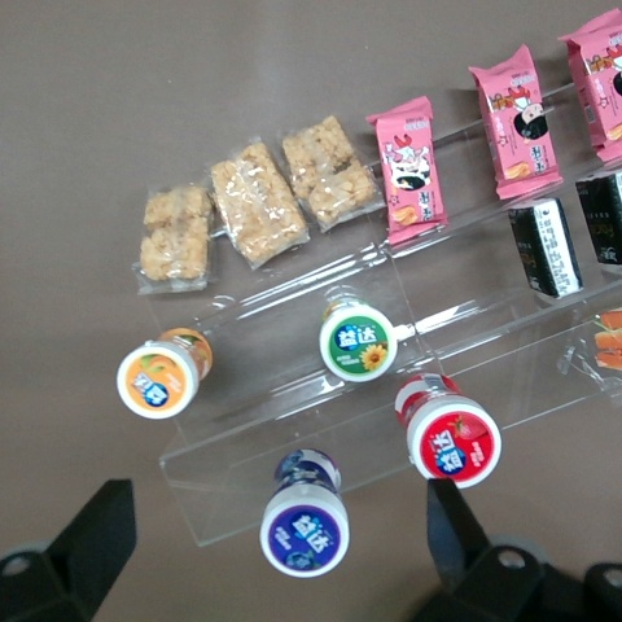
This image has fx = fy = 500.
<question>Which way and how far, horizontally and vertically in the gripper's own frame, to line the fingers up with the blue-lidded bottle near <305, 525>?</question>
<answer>It's 0.2 centimeters to the right and 9.7 centimeters down.</answer>
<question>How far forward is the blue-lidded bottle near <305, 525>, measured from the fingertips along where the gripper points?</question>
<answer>The blue-lidded bottle near <305, 525> is 14.0 centimeters ahead.</answer>
